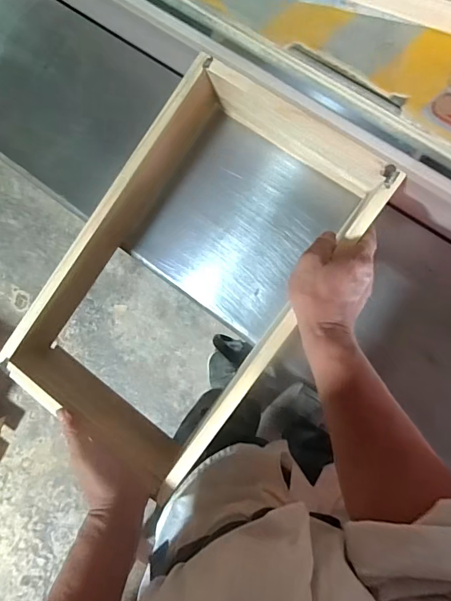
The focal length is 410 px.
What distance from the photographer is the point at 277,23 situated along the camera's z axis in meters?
0.337

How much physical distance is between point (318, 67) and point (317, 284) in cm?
19.4

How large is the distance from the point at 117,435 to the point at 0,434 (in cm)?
129.2

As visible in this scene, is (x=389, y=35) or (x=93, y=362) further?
(x=93, y=362)

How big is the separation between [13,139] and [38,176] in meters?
0.068

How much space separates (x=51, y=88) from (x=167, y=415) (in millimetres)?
1155

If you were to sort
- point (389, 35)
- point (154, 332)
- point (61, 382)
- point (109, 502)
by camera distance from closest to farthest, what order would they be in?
point (389, 35) → point (109, 502) → point (61, 382) → point (154, 332)

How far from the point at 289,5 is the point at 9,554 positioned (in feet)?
6.481

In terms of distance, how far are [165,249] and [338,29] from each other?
35.0 centimetres

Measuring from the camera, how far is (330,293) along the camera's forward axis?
0.392 m

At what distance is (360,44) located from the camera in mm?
332

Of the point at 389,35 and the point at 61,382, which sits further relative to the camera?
the point at 61,382

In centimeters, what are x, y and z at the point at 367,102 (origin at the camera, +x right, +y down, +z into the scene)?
(12.0, -17.1, 34.3)

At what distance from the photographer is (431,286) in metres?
0.572

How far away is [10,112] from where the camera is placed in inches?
23.14

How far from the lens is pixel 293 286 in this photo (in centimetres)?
41.3

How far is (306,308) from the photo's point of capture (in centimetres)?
40.2

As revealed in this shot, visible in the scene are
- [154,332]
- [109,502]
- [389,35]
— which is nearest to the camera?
[389,35]

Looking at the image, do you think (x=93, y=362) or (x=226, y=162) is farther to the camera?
(x=93, y=362)

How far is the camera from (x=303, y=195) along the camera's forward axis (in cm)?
55.8

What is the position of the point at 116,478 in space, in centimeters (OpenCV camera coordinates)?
(-12.0, 19.0, 45.7)

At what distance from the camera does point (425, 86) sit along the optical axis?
1.076 ft

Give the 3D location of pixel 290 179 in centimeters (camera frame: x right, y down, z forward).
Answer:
(8.7, -16.9, 55.5)
